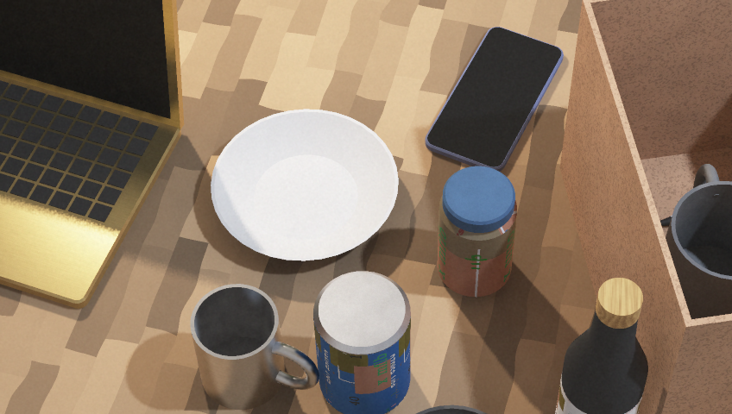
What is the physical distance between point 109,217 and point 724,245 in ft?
1.706

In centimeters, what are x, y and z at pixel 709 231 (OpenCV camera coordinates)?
(27.0, 1.9, 124.7)

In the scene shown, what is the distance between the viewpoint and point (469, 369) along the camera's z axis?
129.3cm

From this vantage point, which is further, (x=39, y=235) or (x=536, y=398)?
(x=39, y=235)

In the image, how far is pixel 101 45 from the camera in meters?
1.390

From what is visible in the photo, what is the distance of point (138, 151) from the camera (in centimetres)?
141.3

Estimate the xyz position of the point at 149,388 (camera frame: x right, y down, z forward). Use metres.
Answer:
(-0.176, 0.148, 1.288)

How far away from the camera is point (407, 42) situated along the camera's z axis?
149.7 cm

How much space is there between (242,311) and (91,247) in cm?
16.4

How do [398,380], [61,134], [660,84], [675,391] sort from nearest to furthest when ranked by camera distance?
[675,391] → [398,380] → [660,84] → [61,134]

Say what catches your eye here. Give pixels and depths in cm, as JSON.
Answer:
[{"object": "bottle", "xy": [607, 357], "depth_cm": 109.5}]

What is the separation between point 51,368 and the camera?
4.268ft

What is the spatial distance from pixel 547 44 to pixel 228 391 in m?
0.468

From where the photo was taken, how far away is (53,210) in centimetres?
137.8

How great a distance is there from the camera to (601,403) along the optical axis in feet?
3.674

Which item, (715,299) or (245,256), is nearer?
(715,299)

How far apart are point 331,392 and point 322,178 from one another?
0.230 metres

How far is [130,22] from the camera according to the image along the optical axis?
53.44 inches
